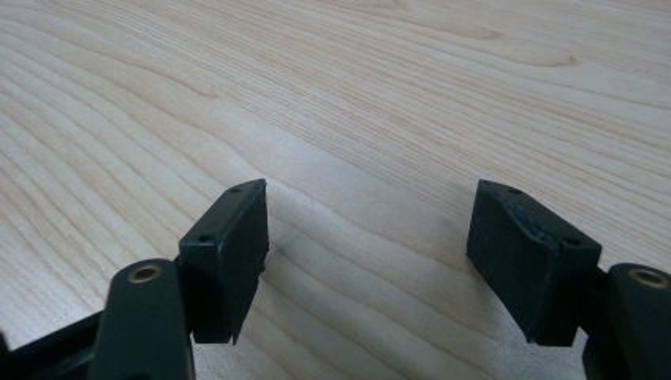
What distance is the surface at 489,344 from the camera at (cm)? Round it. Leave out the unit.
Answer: 9
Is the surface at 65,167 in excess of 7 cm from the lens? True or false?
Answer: True
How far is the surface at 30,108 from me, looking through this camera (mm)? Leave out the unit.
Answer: 147
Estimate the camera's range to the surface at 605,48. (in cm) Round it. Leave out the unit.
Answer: 15
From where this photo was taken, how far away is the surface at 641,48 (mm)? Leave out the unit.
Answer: 146
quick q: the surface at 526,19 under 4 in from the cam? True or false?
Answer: False
